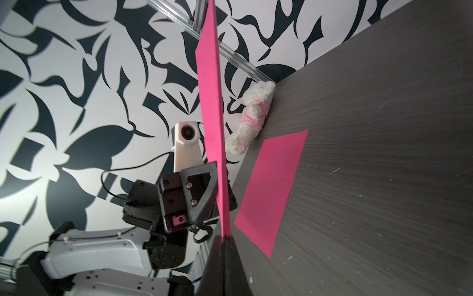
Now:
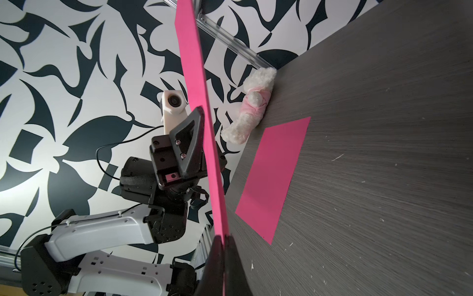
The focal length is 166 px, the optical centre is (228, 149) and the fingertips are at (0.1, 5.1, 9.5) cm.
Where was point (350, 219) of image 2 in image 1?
[348, 232]
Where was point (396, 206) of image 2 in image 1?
[392, 220]
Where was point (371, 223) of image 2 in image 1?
[368, 237]
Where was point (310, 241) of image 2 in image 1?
[308, 254]
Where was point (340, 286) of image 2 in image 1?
out of view
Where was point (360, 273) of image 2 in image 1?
[359, 288]
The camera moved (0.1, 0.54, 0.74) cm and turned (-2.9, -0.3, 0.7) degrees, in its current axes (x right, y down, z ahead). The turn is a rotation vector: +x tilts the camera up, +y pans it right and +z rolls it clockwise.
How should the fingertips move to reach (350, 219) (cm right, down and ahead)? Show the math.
Match in image 1: (348, 232)
Lens distortion: small
Without the rotation = (348, 232) rotated by (2.9, 0.3, -0.7) degrees = (347, 221)
Disparity in x = 347 − 350 = -3 px, too small to triangulate
Depth by eye ≈ 24.1 cm
Right of the camera ≈ 17.9 cm
Down from the camera ≈ 9.5 cm
Offset = (right, down, depth) − fingertips = (17.9, 9.5, 24.1) − (0.1, 5.1, 9.5) = (17.8, 4.4, 14.6) cm
Between the fingers? no
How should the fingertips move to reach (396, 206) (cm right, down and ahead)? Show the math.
Match in image 1: (392, 220)
Lens distortion: small
Without the rotation = (392, 220) rotated by (2.9, 0.3, -0.7) degrees = (391, 209)
Disparity in x = 391 − 396 = -5 px, too small to triangulate
Depth by eye ≈ 20.1 cm
Right of the camera ≈ 20.6 cm
Down from the camera ≈ 6.4 cm
Offset = (right, down, depth) − fingertips = (20.6, 6.4, 20.1) − (0.1, 5.1, 9.5) = (20.5, 1.3, 10.6) cm
Between the fingers? no
